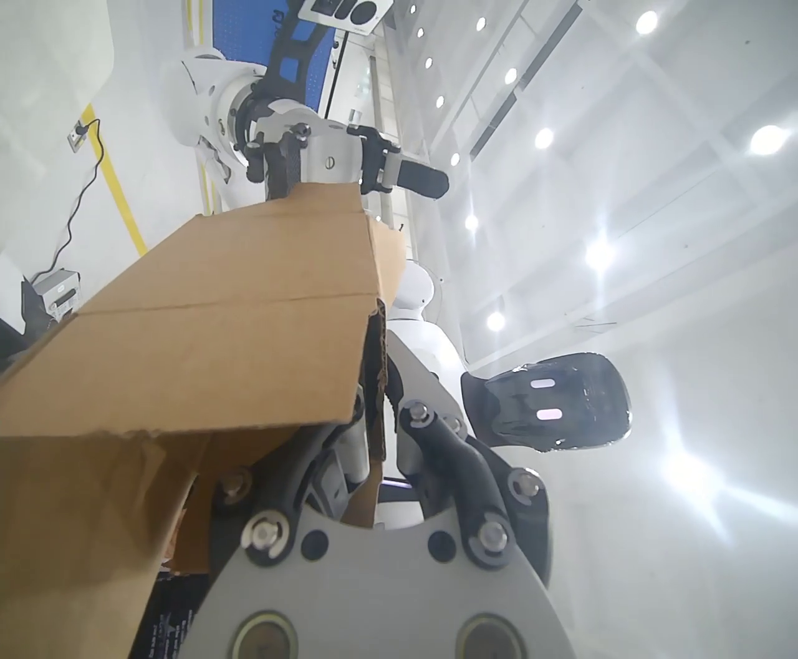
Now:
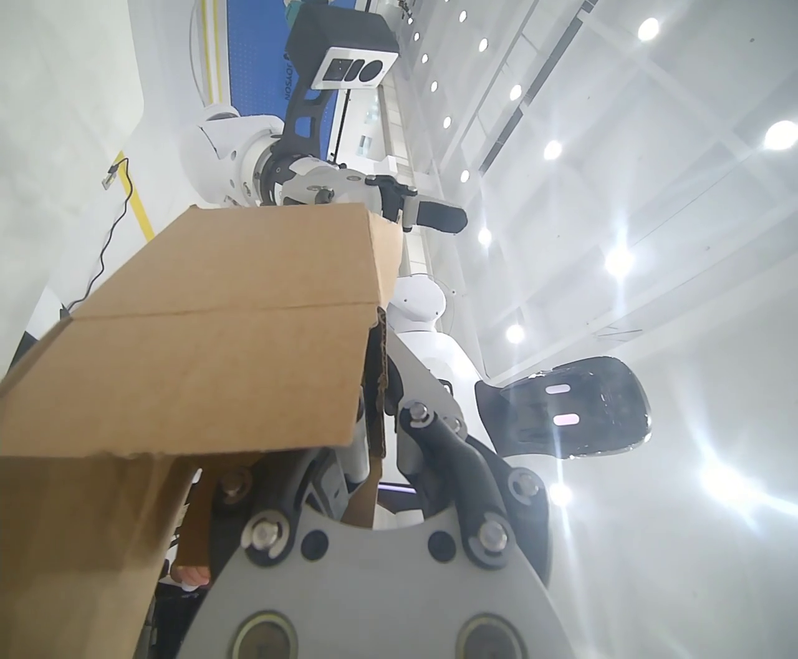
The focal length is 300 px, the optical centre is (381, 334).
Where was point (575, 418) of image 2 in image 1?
[558, 413]
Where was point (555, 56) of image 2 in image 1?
[553, 41]
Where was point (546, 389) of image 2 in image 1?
[531, 383]
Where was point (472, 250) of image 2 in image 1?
[458, 236]
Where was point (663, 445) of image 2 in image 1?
[630, 434]
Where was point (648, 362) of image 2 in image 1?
[622, 355]
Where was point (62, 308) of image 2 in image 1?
[24, 281]
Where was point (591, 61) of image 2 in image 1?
[588, 50]
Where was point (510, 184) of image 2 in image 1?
[500, 170]
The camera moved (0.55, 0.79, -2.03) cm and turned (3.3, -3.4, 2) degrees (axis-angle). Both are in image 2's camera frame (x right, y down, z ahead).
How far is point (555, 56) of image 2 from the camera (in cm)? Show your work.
Same point in image 1: (553, 41)
Lens distortion: too large to triangulate
Estimated depth ≈ 405.4 cm
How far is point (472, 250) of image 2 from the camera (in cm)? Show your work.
Same point in image 1: (458, 236)
Lens distortion: small
Without the rotation = (458, 236) rotated by (-3.3, 3.4, -2) degrees = (473, 250)
Shift in x = 473 - 472 = 1 px, too small to triangulate
Estimated depth ≈ 542.6 cm
